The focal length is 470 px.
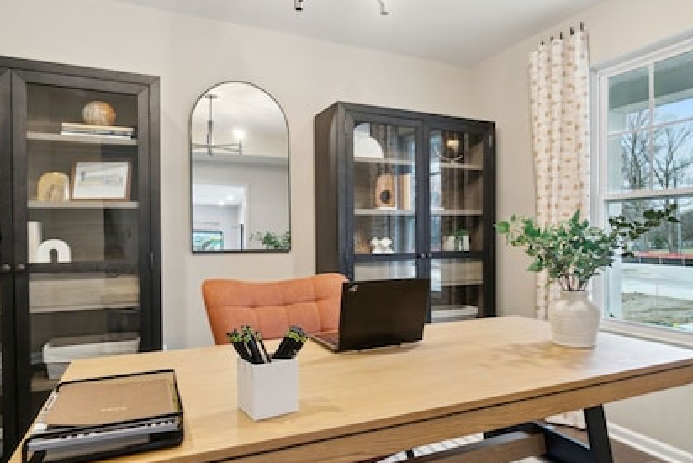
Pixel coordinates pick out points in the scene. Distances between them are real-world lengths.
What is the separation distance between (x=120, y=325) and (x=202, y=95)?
1.42 m

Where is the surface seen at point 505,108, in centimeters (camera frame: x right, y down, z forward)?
(118, -90, 345)

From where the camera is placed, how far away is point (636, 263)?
2.70 m

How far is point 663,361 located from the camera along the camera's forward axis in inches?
52.7

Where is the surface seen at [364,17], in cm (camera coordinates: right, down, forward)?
(12, -130, 293)

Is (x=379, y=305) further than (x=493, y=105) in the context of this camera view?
No

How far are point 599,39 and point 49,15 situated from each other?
307 cm

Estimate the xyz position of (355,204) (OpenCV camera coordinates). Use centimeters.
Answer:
(7, -17, 302)

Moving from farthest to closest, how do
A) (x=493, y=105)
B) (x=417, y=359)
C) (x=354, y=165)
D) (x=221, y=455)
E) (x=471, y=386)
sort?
(x=493, y=105), (x=354, y=165), (x=417, y=359), (x=471, y=386), (x=221, y=455)

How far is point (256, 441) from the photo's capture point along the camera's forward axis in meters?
0.85

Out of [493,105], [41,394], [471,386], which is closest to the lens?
[471,386]

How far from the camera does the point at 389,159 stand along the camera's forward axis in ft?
10.3

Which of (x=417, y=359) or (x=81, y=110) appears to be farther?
(x=81, y=110)

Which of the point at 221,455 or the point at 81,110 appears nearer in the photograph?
the point at 221,455

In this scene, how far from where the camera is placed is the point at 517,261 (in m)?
3.29

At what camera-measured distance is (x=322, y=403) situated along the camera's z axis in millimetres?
1043

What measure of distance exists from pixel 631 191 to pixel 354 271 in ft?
5.62

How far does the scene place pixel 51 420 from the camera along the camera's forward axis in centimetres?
85

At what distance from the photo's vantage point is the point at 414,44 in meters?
3.34

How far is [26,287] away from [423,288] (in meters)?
1.90

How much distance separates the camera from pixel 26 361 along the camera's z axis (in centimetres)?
227

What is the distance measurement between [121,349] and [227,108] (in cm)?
152

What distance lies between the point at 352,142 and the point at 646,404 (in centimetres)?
225
